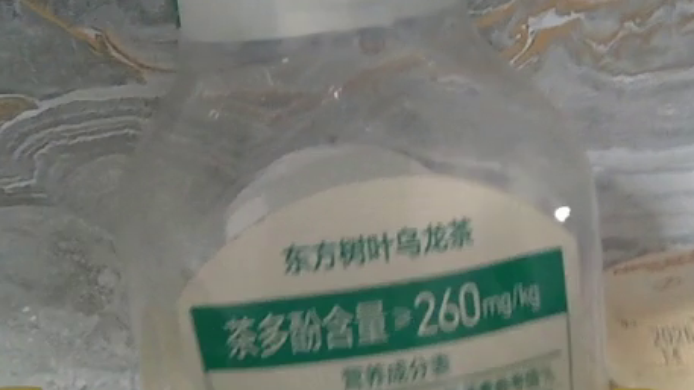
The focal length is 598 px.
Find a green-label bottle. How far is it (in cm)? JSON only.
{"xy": [371, 213], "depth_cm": 5.8}
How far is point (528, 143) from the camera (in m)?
0.122
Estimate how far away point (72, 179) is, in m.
0.116
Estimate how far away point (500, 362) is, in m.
0.062
